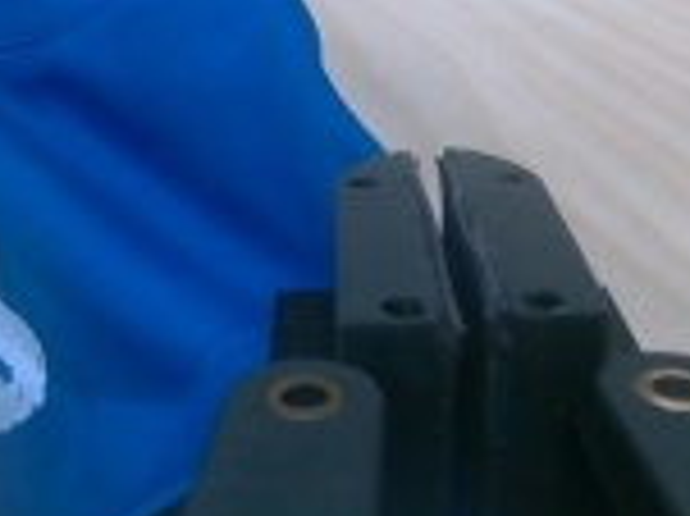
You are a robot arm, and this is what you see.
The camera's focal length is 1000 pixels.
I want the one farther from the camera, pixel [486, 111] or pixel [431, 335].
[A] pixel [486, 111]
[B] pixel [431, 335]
[A]
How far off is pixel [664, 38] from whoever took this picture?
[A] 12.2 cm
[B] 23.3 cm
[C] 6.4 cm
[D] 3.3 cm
[B]
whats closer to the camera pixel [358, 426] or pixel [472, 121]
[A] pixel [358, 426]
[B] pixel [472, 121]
[A]
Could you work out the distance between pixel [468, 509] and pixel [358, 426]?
2.1 cm
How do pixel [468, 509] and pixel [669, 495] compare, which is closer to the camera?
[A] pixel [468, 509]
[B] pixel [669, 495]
[B]
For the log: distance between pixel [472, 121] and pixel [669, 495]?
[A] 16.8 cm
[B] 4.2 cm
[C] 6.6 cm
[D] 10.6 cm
[A]
